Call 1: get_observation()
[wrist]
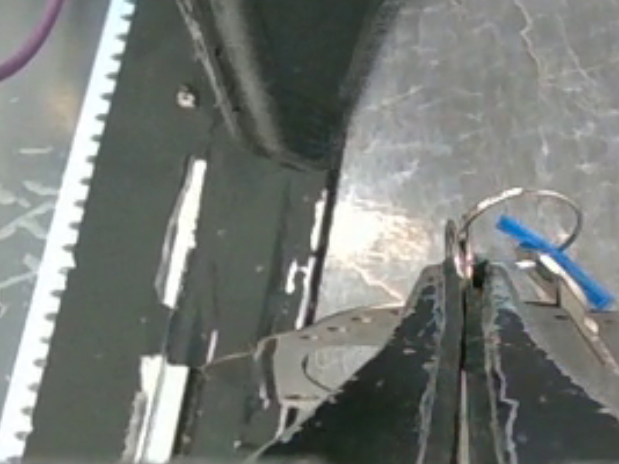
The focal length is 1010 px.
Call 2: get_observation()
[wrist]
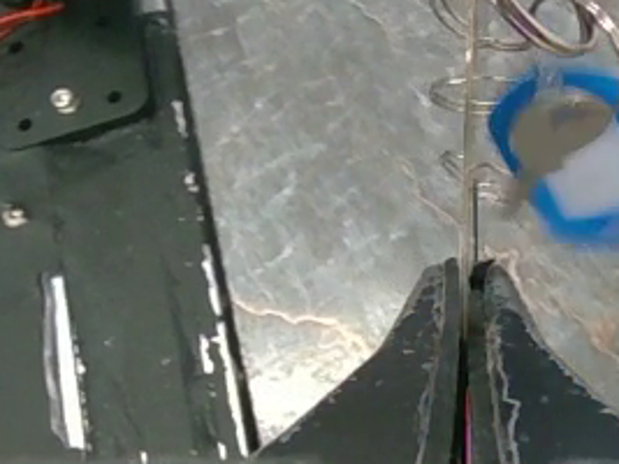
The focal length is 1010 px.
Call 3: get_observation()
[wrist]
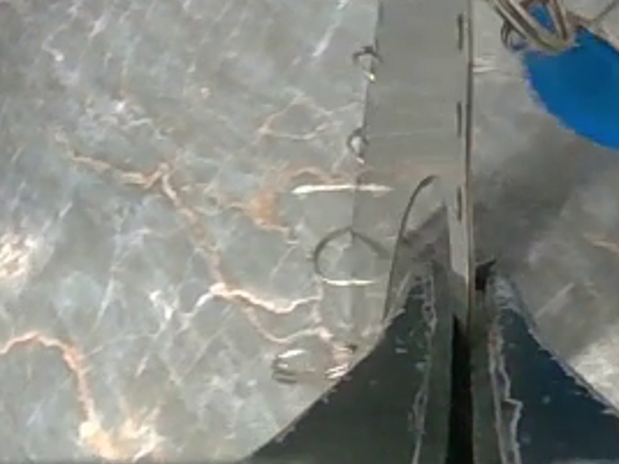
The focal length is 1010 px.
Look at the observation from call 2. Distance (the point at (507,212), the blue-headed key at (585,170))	36 millimetres
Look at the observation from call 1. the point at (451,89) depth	485 millimetres
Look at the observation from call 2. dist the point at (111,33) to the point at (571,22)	200 millimetres
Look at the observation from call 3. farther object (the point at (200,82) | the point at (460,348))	The point at (200,82)
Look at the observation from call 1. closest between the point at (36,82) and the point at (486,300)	The point at (486,300)
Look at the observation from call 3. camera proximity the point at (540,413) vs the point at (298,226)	The point at (540,413)
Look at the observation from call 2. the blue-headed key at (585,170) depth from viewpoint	386 millimetres
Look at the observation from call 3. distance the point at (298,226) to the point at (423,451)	210 millimetres
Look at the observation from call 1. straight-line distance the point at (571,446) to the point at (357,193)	402 millimetres
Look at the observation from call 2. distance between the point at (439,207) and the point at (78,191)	152 millimetres
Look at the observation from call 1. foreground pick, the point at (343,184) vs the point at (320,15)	The point at (320,15)
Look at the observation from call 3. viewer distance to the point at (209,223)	312 millimetres
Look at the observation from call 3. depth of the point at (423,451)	81 millimetres
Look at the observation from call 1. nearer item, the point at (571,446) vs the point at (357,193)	The point at (571,446)
